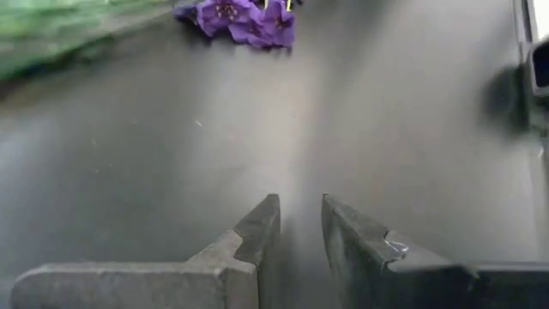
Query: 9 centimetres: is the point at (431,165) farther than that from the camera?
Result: yes
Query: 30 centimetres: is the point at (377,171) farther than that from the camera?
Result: no
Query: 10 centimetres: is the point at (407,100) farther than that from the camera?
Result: yes
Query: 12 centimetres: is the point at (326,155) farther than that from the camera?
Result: yes
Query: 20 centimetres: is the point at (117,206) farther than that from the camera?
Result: no
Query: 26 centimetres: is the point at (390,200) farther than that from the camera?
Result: no
